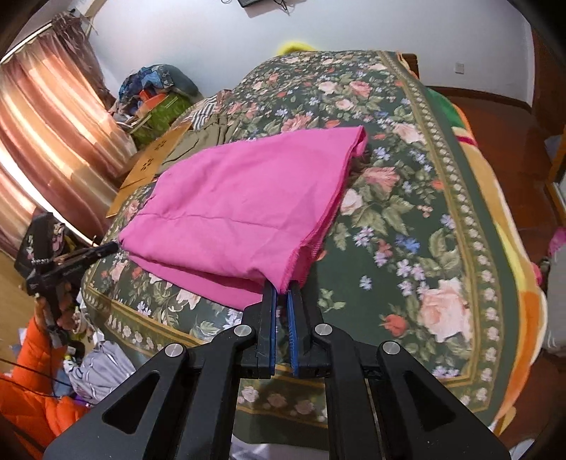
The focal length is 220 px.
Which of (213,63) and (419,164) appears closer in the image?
(419,164)

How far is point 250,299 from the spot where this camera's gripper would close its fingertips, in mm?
22

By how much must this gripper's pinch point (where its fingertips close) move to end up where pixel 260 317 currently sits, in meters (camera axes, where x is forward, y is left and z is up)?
(-0.038, 0.008, 0.001)

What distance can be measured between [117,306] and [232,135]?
40.6cm

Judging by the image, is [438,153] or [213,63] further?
[213,63]

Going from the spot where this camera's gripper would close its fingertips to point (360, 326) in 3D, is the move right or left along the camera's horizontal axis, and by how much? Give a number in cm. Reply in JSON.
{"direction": "right", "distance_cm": 5.5}

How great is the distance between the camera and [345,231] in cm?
18.0

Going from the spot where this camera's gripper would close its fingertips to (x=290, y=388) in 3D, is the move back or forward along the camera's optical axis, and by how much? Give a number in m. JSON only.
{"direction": "back", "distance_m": 0.024}

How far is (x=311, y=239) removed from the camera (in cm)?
15.6

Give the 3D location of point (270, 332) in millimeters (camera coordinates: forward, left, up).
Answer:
(81, 3, -38)

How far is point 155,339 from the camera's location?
5.57 inches

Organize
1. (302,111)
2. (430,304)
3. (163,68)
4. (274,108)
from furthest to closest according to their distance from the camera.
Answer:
(163,68)
(274,108)
(302,111)
(430,304)

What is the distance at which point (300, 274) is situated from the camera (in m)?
0.137

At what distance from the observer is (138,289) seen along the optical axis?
18.2 cm

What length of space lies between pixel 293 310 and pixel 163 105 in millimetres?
1863

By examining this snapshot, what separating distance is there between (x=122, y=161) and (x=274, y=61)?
59.81 inches

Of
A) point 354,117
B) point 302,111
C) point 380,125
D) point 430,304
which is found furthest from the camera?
point 302,111

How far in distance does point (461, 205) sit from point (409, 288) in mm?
140

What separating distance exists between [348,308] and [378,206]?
110 mm

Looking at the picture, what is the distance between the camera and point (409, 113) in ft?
0.964

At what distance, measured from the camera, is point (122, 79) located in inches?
52.41

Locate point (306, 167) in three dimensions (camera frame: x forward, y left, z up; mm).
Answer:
(211, -30, 67)

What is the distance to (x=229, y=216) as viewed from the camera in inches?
7.51

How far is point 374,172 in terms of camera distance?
22.9 centimetres

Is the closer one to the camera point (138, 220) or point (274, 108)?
point (138, 220)

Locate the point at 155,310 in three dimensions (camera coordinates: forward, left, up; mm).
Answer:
(155, 101, -63)

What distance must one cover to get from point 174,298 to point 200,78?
1.913m
